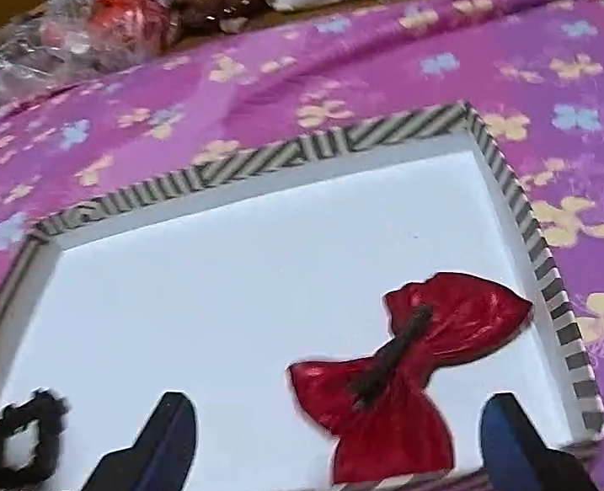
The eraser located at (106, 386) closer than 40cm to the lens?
I don't see an eraser.
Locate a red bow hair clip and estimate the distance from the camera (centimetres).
(410, 364), 21cm
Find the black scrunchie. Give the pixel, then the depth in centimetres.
(23, 435), 26cm
